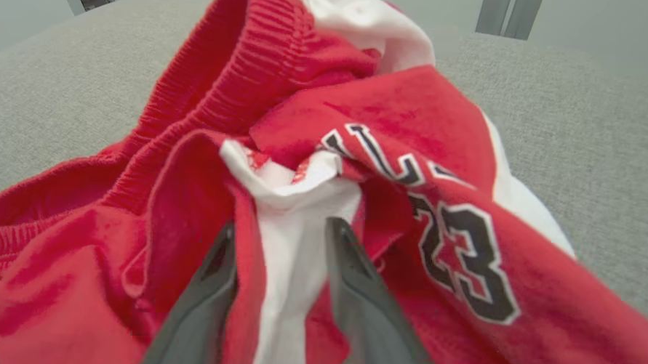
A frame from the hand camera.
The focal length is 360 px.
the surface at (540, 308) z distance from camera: 98 millimetres
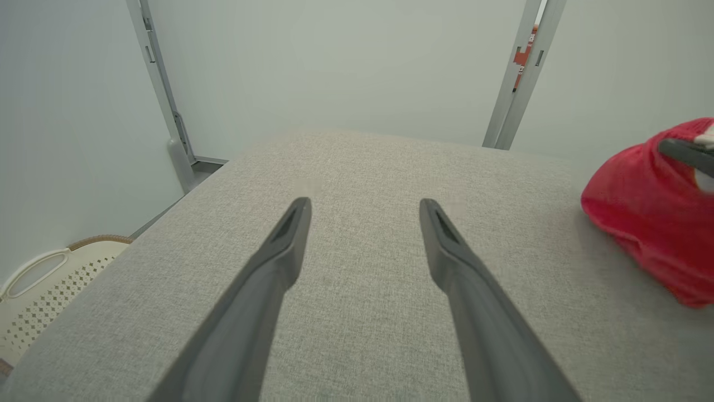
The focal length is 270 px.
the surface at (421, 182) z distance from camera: 340 millimetres
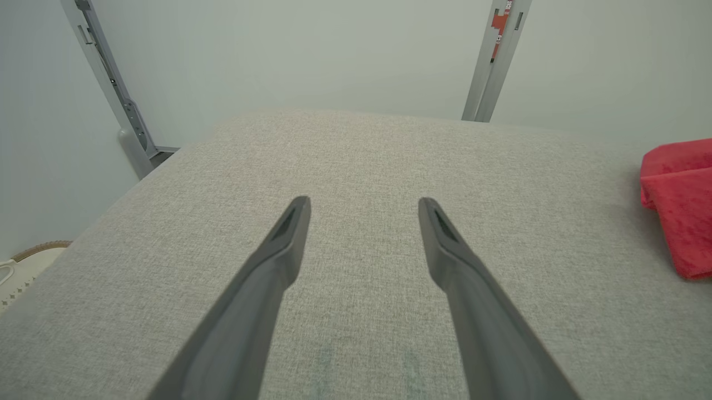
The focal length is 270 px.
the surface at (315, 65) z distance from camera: 675 millimetres
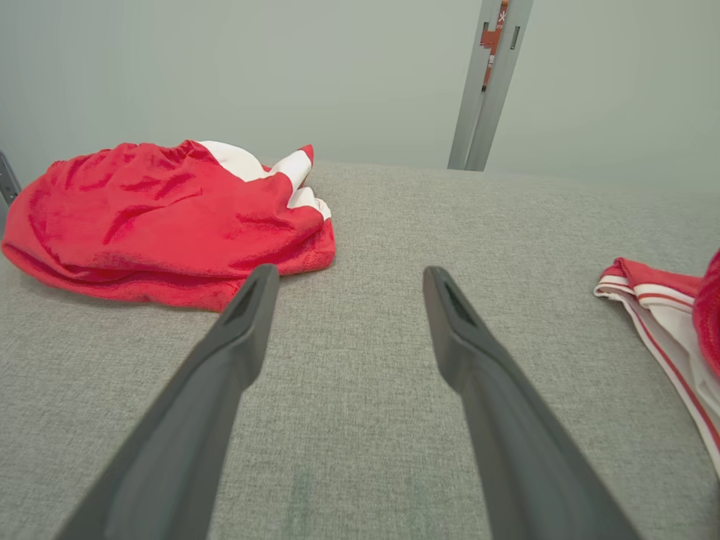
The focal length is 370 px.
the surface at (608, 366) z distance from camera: 214 millimetres
